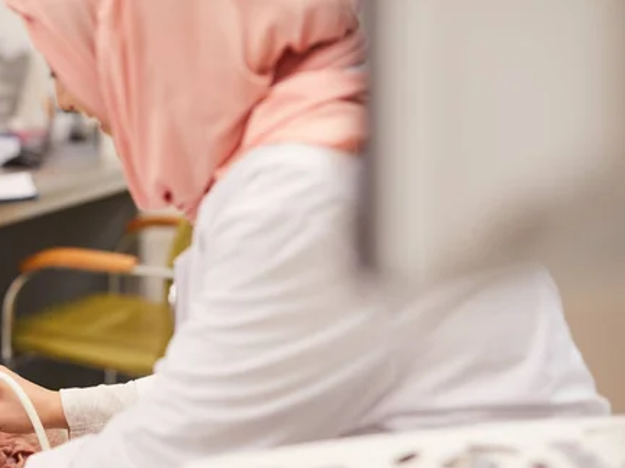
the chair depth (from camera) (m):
4.8
